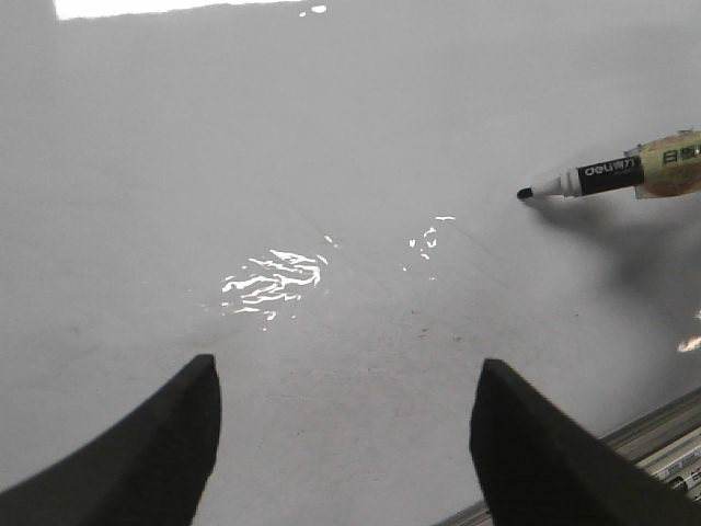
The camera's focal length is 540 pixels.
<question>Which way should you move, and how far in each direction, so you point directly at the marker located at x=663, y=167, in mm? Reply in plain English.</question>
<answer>The move is 144 mm right and 16 mm up.</answer>
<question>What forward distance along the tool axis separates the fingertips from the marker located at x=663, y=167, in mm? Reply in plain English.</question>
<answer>About 144 mm along the axis.</answer>
